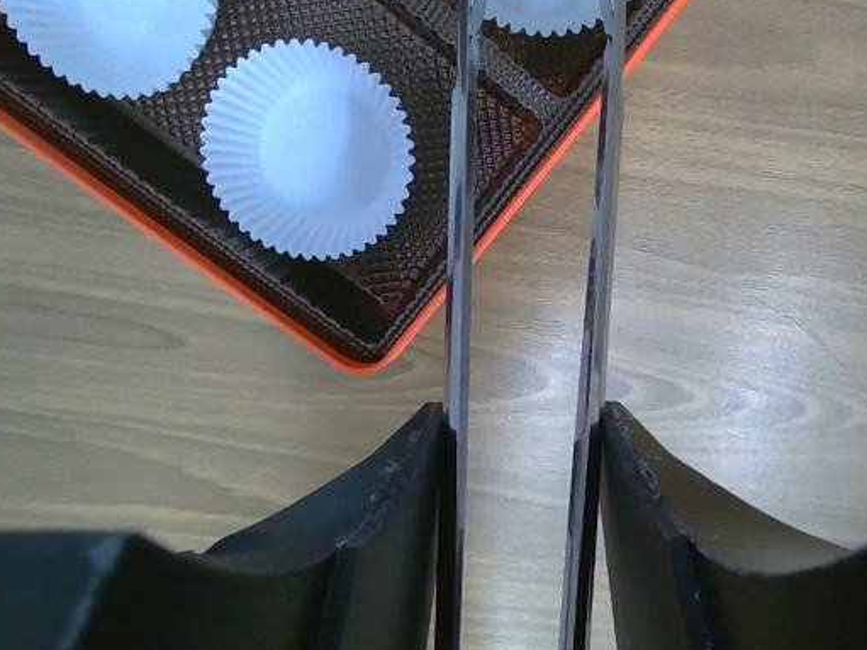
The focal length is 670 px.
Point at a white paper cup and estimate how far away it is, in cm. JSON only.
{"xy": [307, 136], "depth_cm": 22.1}
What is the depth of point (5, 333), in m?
0.274
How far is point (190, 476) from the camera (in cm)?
29.3
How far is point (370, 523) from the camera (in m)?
0.082
